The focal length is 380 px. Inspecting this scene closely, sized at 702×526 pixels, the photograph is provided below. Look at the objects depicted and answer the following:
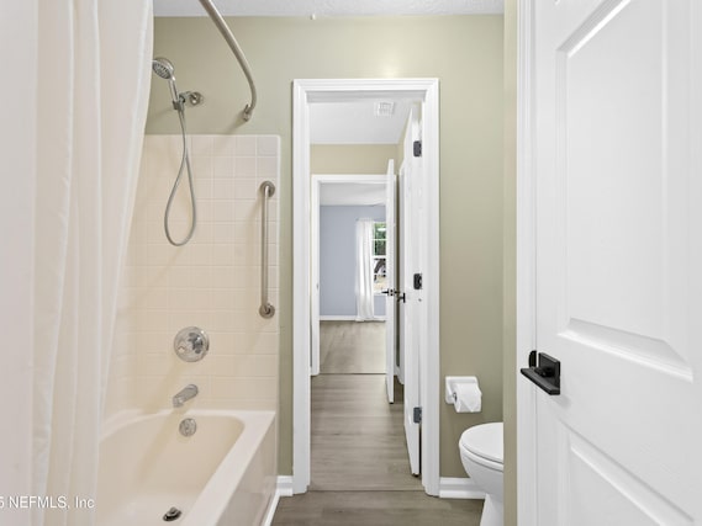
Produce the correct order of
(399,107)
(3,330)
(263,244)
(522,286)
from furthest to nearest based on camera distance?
1. (399,107)
2. (263,244)
3. (522,286)
4. (3,330)

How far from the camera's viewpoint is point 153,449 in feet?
6.09

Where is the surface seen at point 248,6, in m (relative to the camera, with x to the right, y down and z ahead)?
(-0.52, -1.30, 1.96)

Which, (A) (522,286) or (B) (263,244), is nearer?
(A) (522,286)

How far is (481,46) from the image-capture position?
1986 mm

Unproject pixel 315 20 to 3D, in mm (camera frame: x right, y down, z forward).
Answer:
(-186, -1269, 2010)

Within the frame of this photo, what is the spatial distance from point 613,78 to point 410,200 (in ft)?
6.03

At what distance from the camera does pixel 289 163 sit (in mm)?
2016

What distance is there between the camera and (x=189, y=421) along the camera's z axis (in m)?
1.89

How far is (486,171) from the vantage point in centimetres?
200

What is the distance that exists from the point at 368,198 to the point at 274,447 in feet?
20.0

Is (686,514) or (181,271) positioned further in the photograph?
(181,271)

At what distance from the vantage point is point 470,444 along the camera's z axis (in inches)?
62.4

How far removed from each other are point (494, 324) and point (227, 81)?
189 cm

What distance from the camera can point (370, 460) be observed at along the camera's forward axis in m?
2.31

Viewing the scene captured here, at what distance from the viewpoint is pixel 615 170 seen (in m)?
0.67

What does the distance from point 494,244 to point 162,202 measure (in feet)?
5.73

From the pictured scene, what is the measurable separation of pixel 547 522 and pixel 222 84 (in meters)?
2.23

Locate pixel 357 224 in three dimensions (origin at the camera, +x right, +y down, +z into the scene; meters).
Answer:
(0.14, -0.83, 8.31)

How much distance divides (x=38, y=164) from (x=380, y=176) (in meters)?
3.88

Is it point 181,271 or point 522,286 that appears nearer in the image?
point 522,286

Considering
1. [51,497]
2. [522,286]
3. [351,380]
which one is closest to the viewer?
[51,497]

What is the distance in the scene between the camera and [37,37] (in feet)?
1.65
